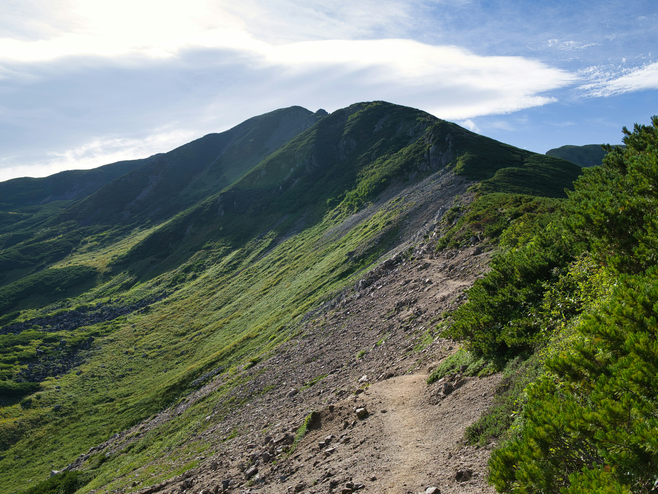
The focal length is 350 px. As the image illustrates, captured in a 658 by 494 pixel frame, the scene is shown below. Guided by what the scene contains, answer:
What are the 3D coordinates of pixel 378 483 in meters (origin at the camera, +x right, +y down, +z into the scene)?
(1.25, 5.95, 8.87)

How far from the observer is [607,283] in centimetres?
880

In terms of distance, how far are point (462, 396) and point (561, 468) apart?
21.2ft

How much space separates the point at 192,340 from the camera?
47726 millimetres

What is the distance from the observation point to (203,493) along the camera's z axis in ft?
46.1

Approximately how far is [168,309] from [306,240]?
26.6 meters

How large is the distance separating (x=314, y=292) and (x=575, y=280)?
29.4 m

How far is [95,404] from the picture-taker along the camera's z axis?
39.5m

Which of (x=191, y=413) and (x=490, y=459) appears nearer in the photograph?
(x=490, y=459)

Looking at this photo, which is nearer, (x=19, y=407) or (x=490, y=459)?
(x=490, y=459)

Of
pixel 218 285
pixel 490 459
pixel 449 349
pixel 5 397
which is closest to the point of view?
pixel 490 459

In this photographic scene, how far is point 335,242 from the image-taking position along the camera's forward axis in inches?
2087

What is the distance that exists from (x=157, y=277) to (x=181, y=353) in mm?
39545

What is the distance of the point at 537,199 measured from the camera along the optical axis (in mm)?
29333

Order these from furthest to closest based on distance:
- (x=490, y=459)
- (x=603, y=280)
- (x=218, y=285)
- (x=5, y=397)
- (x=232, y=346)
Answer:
1. (x=218, y=285)
2. (x=5, y=397)
3. (x=232, y=346)
4. (x=603, y=280)
5. (x=490, y=459)

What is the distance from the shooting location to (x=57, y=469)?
2874 cm

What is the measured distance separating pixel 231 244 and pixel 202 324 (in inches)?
1243

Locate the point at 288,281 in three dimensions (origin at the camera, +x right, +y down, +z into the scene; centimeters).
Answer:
(-560, 474, 4936)

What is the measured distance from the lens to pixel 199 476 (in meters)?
15.9

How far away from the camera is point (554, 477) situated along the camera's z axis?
4.82m

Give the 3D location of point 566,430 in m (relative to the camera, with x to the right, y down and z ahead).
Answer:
(3.20, 2.46, 4.62)

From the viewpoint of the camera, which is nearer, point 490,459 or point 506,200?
point 490,459

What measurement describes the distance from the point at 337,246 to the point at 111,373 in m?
33.6
